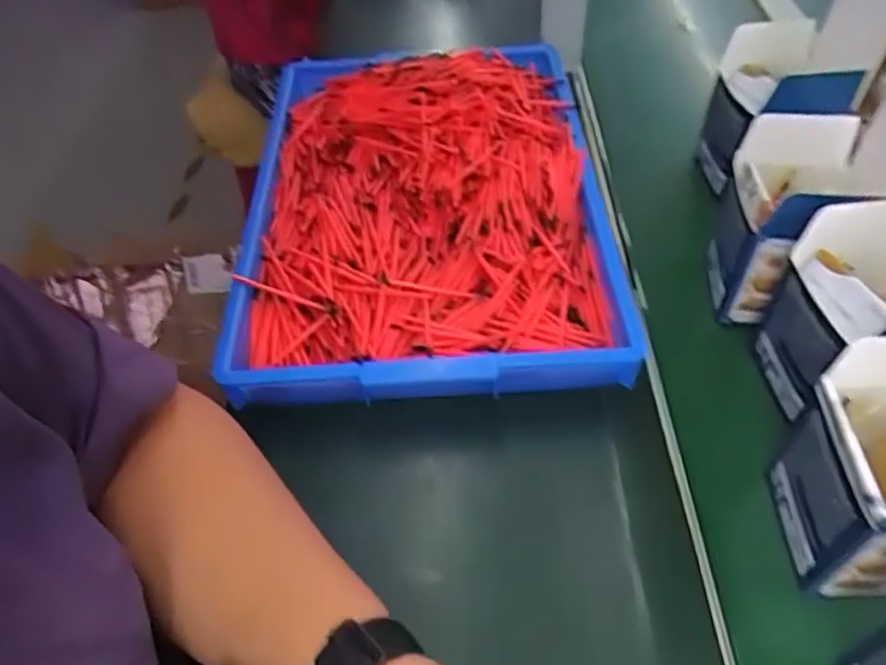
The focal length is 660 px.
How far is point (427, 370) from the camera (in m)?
0.528
